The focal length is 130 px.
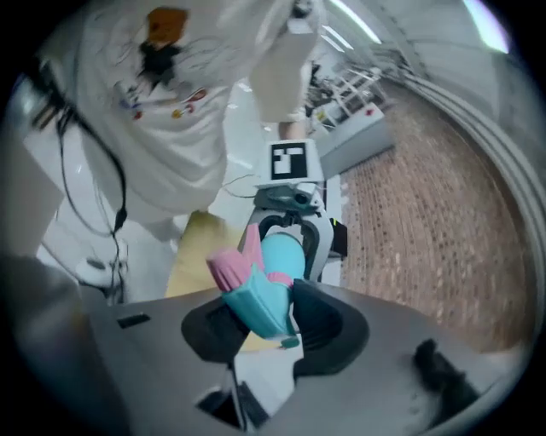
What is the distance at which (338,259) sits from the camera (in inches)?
67.36

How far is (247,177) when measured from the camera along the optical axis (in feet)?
5.536

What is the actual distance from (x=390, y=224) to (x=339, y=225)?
2.148 ft

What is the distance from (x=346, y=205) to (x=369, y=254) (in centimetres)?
91.1

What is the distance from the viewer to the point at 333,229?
154.4 centimetres

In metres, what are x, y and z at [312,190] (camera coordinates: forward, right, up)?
(0.159, 0.047, 0.037)

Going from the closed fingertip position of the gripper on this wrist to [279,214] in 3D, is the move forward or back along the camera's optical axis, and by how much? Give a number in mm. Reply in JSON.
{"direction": "forward", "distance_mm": 83}

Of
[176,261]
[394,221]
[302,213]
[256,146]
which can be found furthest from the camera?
[256,146]

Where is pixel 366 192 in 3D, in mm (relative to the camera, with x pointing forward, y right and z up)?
(1741, 1409, 427)

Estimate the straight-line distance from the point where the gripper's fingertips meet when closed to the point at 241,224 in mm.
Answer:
1424

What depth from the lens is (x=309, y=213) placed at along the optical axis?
182 millimetres

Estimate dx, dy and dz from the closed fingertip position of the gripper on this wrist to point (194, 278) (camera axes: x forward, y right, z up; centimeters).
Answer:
(36.3, -33.7, -20.1)

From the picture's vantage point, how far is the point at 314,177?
0.157m

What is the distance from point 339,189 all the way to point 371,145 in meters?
0.958

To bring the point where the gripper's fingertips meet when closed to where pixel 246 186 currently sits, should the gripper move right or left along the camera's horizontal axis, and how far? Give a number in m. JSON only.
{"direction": "left", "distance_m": 0.371}

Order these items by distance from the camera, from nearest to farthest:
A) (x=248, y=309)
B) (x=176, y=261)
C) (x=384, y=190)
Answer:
(x=248, y=309) → (x=176, y=261) → (x=384, y=190)

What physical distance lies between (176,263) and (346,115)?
4.122 meters

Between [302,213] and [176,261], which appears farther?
[176,261]

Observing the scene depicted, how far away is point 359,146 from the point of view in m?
1.720

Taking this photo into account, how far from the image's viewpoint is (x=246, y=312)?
0.061m

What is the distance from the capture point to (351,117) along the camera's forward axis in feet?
5.576

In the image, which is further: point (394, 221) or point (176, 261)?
point (394, 221)

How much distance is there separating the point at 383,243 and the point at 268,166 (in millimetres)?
1736

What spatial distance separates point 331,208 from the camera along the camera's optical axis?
7.366 feet

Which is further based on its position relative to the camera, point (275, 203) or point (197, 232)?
point (197, 232)

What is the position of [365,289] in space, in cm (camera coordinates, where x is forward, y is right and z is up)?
(122.2, 105.3, -81.9)

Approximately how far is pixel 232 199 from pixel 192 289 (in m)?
1.185
